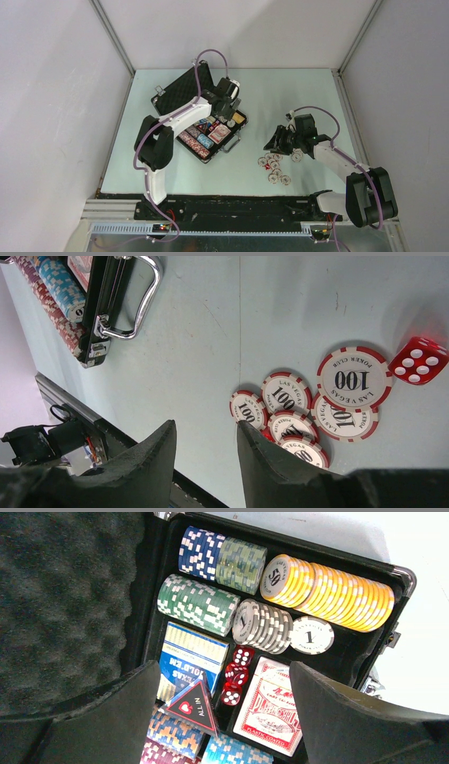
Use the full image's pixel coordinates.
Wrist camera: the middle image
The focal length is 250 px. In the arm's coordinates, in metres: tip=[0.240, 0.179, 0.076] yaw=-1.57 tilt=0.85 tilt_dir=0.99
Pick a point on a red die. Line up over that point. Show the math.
Red die: pixel (418, 359)
Going straight down, the gripper lands at: (265, 389)
Error right in the picture ≈ 0.084 m
Error up in the picture ≈ 0.045 m
Picture right, in the arm's axes = (cos(yaw), sin(yaw)) = (cos(-1.57), sin(-1.57)) = (0.001, -1.000)
Picture up, in the arm's axes = (-sin(yaw), cos(yaw)) = (1.000, 0.001)
Move = error right · picture right + error up · picture up = 0.084 · (0.001, -1.000) + 0.045 · (1.000, 0.001) = (0.045, -0.084) m
Goal = tip + move = (0.240, 0.179) + (0.045, -0.084) = (0.285, 0.095) m
Distance to move = √(0.045² + (-0.084)²) = 0.095 m
Already lined up (within 0.02 m)? 0.095 ≥ 0.02, so no
